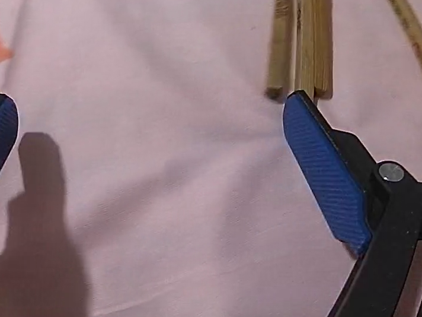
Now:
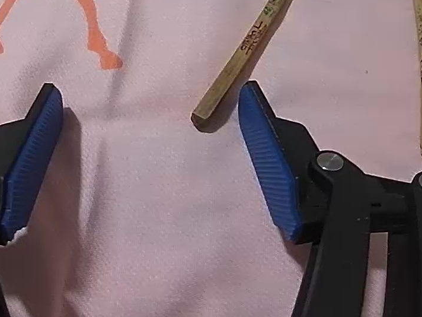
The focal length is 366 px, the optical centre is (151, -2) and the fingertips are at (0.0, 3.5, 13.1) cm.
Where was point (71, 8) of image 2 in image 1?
out of view
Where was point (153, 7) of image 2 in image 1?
[40, 3]
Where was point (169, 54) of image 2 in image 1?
[52, 39]
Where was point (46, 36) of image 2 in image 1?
out of view
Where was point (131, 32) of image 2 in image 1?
[21, 28]
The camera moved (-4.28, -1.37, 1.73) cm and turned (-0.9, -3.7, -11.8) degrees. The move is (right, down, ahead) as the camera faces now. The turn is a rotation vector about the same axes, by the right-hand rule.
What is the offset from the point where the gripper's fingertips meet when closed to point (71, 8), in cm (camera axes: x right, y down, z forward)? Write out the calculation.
In image 1: out of view, so can't triangulate
Depth by eye ~ 15.9 cm
Right of the camera = (x - centre x) * depth / focal length = (71 - 151) * 15.9 / 366 = -3.5 cm
Down from the camera = (y - centre y) * depth / focal length = (8 - (-2)) * 15.9 / 366 = 0.4 cm
Offset = (right, down, depth) - fingertips = (-3.5, 0.4, 15.9) - (0.0, 3.5, 13.1) = (-3.5, -3.1, 2.8) cm
Between the fingers? no
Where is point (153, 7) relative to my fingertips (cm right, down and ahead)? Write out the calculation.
In image 1: (40, 3)
Lens distortion: small
Without the rotation = (40, 3) rotated by (0.9, 3.7, 11.8) degrees = (67, -23)
Parallax in x = 67 - 153 = -86 px
Pixels from centre = 67 - 151 = -84 px
Depth = (focal length * move right - pixels from centre * move ahead) / parallax = (366 * (-4.28) - (-84) * 1.73) / (-86) = (-1566.48 - (-145.32)) / (-86) = -1421.16 / (-86) = 16.5 cm
Right of the camera = (x - centre x) * depth / focal length = (153 - 151) * 16.5 / 366 = 0.1 cm
Down from the camera = (y - centre y) * depth / focal length = (7 - (-2)) * 16.5 / 366 = 0.4 cm
Offset = (right, down, depth) - fingertips = (0.1, 0.4, 16.5) - (0.0, 3.5, 13.1) = (0.1, -3.1, 3.4) cm
Between the fingers? no
